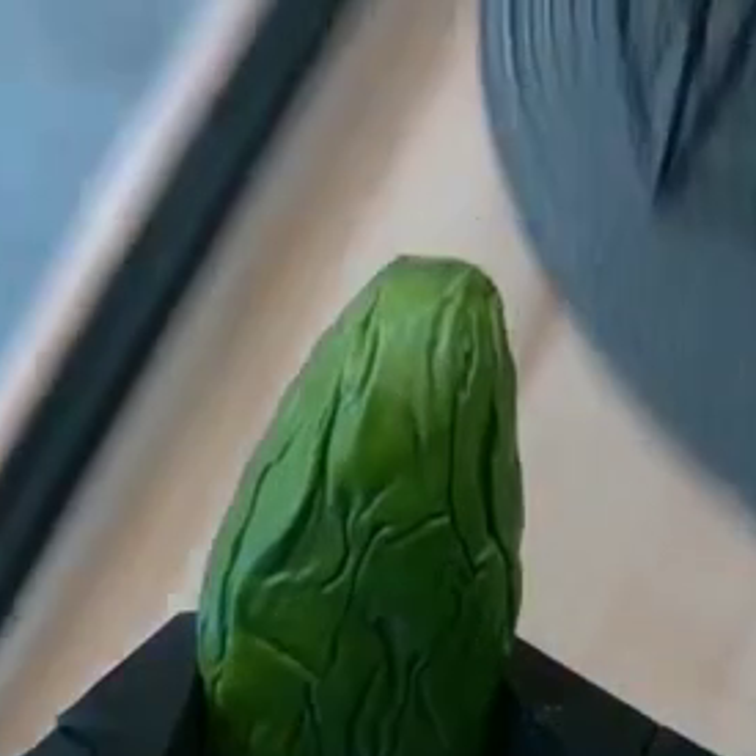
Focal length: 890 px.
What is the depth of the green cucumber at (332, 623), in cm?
8.2
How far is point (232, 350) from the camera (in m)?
0.25
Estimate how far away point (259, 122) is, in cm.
24.6
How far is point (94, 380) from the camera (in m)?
0.24
